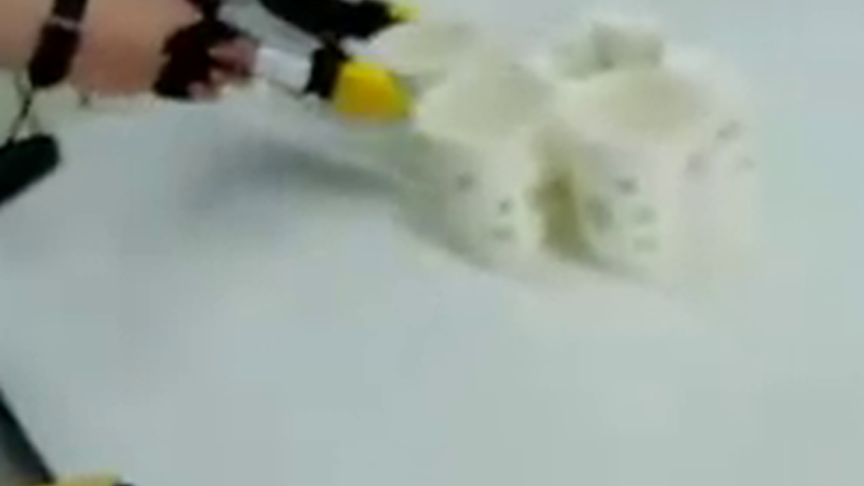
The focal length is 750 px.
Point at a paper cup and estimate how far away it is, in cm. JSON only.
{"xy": [477, 159], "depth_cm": 35.7}
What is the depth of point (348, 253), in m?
0.420
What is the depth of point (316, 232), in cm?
43.8
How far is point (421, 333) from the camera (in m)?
0.361
